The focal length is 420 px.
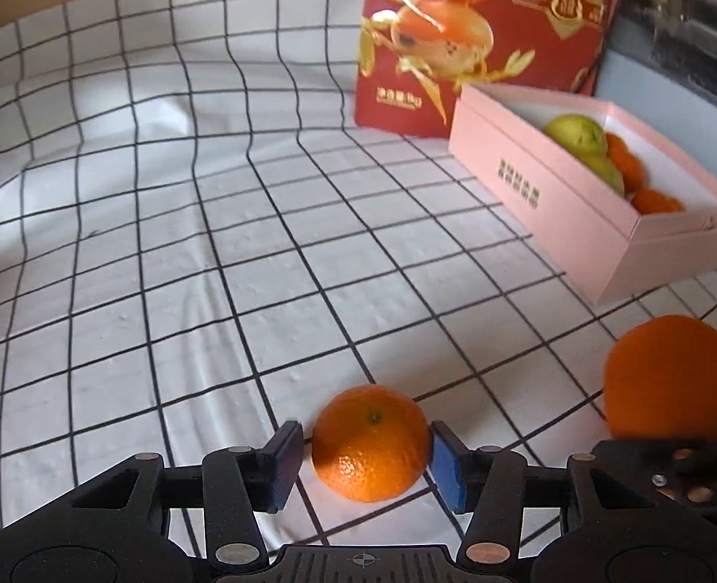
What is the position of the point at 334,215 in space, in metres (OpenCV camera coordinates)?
(-0.016, -0.050, 0.277)

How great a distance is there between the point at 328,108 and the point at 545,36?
0.211 metres

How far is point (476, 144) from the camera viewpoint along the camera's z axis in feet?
1.033

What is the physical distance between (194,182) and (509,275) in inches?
9.29

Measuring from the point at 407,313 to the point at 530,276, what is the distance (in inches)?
3.44

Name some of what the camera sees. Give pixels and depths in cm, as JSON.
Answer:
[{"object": "small mandarin", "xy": [371, 442], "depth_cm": 11.6}, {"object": "open pink box", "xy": [577, 220], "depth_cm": 23.2}, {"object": "tall red carton", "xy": [475, 38], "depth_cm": 30.4}, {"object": "checked cloth", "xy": [134, 237], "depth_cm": 25.4}]

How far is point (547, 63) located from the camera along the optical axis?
1.067 feet

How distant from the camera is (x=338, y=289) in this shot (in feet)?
0.748

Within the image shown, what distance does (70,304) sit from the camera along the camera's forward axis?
0.687ft

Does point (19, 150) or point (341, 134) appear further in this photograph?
point (341, 134)

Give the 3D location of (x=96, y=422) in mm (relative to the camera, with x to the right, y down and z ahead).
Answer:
(-120, 57, 160)

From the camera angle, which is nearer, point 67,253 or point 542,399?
point 542,399

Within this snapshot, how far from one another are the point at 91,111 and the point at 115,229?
102mm

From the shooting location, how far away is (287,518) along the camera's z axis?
0.140 meters

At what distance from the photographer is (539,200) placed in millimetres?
261

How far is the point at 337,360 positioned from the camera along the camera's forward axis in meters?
0.195

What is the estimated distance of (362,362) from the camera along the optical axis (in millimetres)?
195

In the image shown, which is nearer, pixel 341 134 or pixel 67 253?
pixel 67 253
